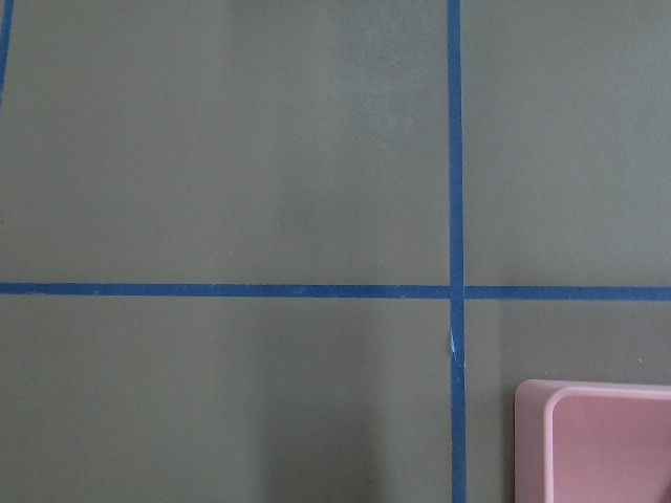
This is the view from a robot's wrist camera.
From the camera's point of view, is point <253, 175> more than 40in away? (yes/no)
No

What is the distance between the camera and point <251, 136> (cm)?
40.0cm

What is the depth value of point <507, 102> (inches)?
14.9in

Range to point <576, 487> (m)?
0.335m

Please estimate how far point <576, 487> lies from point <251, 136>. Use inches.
14.0in

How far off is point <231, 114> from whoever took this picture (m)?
0.405m

